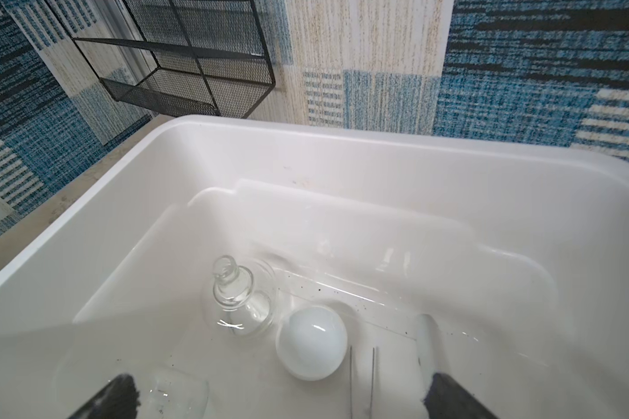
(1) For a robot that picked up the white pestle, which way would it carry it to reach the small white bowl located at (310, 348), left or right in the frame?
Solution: left
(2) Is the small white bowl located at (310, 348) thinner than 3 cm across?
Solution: no
